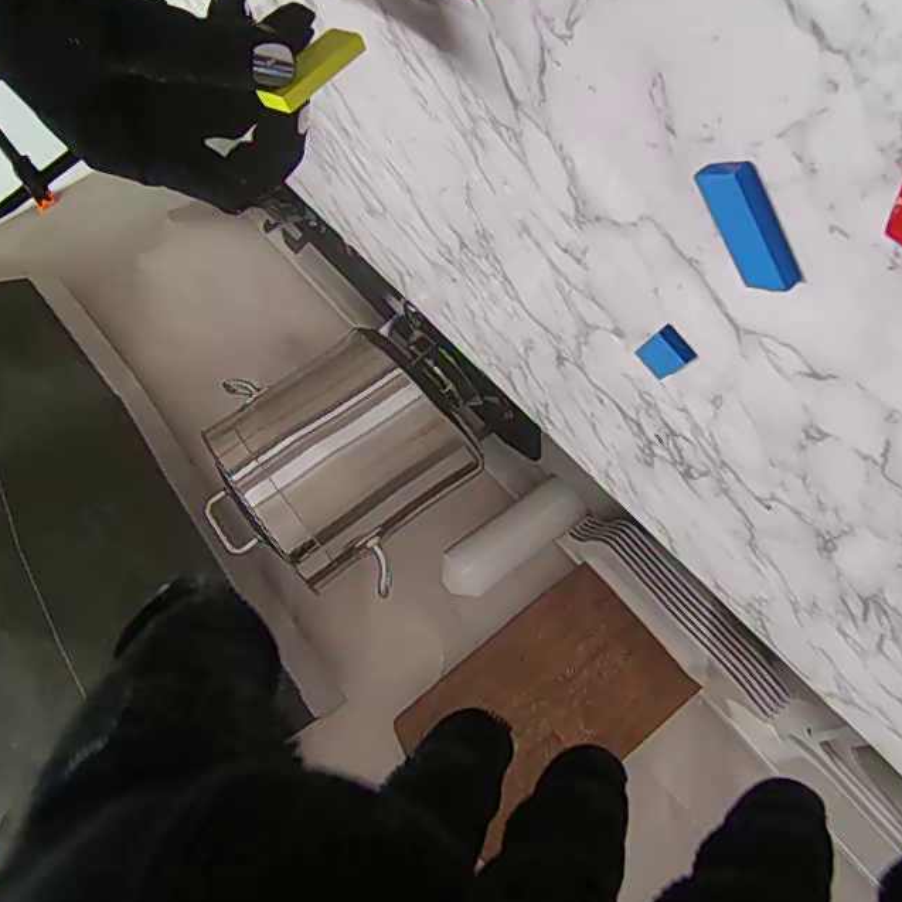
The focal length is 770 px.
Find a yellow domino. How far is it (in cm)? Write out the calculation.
Location: (337, 46)
Opposite edges: (270, 106), (353, 32)
Size in pixels = √((353 − 270)² + (106 − 32)²) = 111 px
True size ≈ 4.4 cm
Depth = focal length × true size ÷ size in pixels = 770 × 4.4 ÷ 111 = 30.5 cm
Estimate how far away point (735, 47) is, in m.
0.197
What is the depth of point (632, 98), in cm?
24.9
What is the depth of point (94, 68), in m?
0.282
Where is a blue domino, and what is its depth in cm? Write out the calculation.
Location: (728, 180)
Opposite edges: (719, 163), (781, 290)
Size in pixels = √((781 − 719)² + (290 − 163)²) = 141 px
True size ≈ 4.5 cm
Depth = focal length × true size ÷ size in pixels = 770 × 4.5 ÷ 141 = 24.6 cm
